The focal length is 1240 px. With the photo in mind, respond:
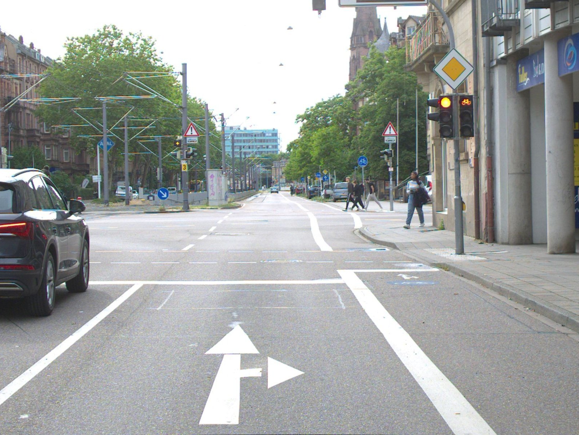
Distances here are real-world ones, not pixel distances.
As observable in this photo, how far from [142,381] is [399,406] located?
2184 millimetres

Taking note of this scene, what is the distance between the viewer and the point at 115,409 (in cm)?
832

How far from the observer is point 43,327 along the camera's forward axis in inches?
503

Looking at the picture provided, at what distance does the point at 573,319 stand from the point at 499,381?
352 cm

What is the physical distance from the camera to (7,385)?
9.21 metres

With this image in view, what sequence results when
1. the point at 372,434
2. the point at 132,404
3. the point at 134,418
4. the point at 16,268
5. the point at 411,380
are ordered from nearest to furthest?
the point at 372,434 < the point at 134,418 < the point at 132,404 < the point at 411,380 < the point at 16,268

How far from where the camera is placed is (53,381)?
9.43 meters

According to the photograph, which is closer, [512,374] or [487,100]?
[512,374]

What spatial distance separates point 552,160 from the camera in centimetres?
2611

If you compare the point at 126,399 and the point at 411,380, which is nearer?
the point at 126,399

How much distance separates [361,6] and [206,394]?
15746 millimetres

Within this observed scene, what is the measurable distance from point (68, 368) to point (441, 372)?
300 cm

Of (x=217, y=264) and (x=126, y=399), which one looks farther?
(x=217, y=264)

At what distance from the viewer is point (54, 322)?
1332 centimetres

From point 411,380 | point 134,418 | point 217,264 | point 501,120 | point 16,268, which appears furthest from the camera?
point 501,120

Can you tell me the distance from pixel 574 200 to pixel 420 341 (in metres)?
11.4

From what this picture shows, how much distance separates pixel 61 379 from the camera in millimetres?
9556

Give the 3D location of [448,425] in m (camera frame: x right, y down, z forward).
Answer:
(0.99, 1.29, 7.77)

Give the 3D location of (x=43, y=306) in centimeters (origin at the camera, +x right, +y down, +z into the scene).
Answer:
(-268, 96, 1351)

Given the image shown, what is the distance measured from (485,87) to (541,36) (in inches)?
175

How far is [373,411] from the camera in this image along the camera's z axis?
8340 mm

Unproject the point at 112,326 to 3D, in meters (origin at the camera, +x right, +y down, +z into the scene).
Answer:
(-1.85, 1.12, 12.93)

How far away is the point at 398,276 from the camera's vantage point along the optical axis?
18803mm
